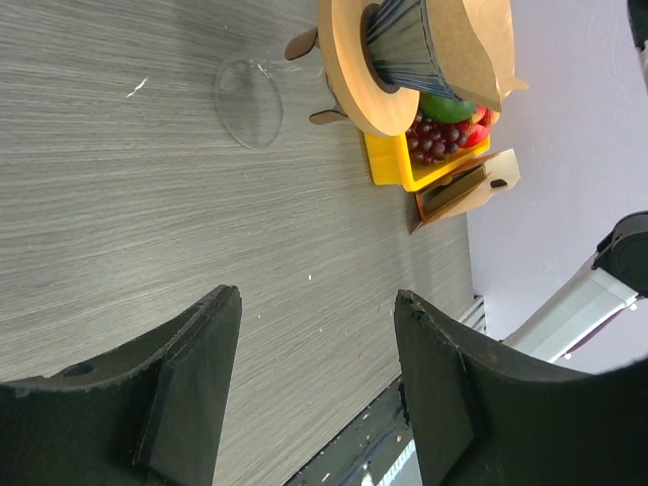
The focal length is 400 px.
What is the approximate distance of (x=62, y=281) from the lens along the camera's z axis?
0.807 ft

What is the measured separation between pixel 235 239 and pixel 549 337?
0.41m

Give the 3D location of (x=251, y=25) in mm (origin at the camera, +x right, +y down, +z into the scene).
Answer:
(-70, -209, 375)

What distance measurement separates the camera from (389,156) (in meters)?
0.51

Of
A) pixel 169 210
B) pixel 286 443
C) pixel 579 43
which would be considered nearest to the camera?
pixel 169 210

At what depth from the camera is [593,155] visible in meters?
0.71

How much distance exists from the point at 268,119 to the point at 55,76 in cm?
18.5

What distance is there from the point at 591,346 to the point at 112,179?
88.0 centimetres

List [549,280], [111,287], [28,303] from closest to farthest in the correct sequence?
[28,303] < [111,287] < [549,280]

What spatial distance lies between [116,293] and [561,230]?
2.570ft

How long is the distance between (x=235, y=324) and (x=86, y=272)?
0.17 meters

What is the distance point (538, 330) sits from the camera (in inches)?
19.88

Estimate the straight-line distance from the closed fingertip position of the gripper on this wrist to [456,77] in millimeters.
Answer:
161

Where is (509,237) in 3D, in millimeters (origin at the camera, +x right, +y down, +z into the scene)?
(386, -16, 826)

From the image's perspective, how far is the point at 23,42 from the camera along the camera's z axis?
23.4 cm

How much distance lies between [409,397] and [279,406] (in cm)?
29.8

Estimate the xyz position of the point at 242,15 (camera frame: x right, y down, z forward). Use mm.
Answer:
(-77, -214, 368)

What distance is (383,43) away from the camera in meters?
0.25

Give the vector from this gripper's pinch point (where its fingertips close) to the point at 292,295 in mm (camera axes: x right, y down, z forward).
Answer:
(-30, 33, 261)

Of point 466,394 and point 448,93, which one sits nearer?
point 466,394

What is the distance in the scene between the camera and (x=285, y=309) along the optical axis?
402 mm

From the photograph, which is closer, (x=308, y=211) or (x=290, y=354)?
(x=290, y=354)

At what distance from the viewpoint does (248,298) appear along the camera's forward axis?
1.193ft

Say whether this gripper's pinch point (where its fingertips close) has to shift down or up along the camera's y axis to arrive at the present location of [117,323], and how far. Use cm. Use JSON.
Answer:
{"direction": "down", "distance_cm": 3.6}

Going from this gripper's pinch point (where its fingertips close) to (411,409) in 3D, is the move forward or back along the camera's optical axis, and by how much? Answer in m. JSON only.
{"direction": "back", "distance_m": 0.029}

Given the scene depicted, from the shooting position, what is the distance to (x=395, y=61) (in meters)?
0.25

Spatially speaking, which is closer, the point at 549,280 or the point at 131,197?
the point at 131,197
